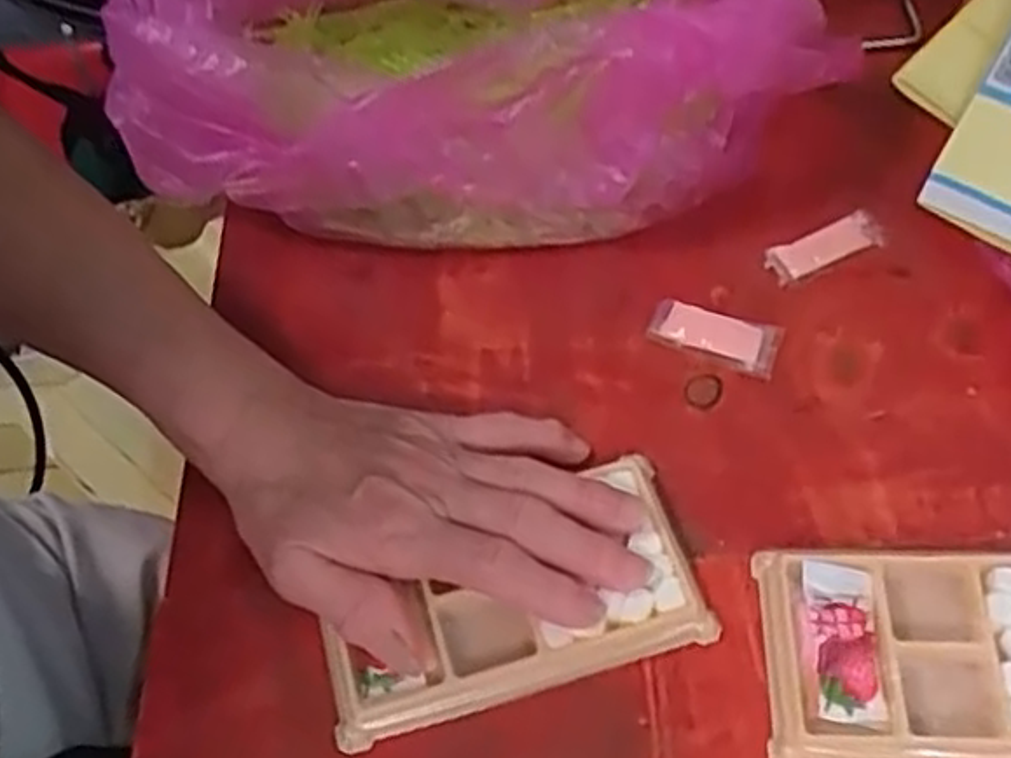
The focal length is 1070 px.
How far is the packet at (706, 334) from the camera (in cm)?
46.6
